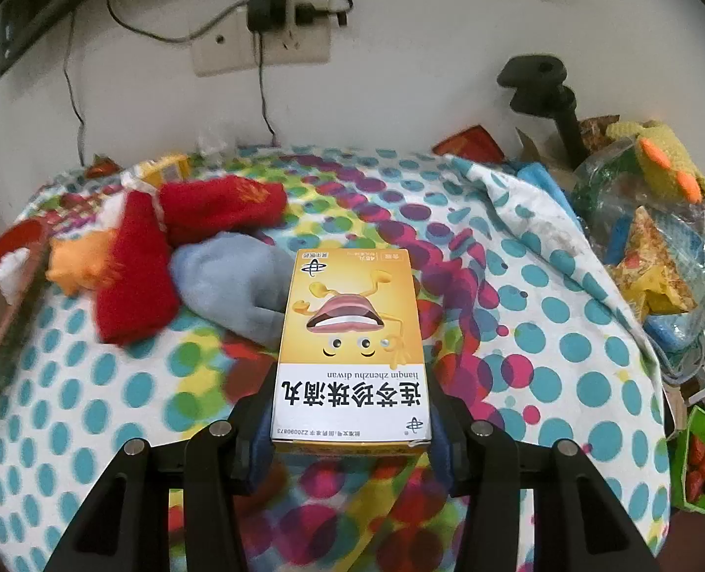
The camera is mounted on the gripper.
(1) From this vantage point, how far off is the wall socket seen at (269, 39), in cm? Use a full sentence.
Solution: The wall socket seen at (269, 39) has a depth from the camera of 24.5 cm.
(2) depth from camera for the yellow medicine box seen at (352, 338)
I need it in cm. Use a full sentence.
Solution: In this image, the depth of the yellow medicine box seen at (352, 338) is roughly 10.6 cm.
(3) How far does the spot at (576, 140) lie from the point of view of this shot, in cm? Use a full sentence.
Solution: Seen from the camera, the spot at (576, 140) lies at a depth of 25.8 cm.
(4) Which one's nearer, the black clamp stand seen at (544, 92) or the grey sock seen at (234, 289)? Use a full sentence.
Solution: When the black clamp stand seen at (544, 92) and the grey sock seen at (234, 289) are compared by distance to the camera, the closer is the grey sock.
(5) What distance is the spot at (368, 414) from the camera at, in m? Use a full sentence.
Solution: The distance from the camera to the spot at (368, 414) is 0.089 m.
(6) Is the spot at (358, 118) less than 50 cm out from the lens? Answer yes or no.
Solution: Yes.
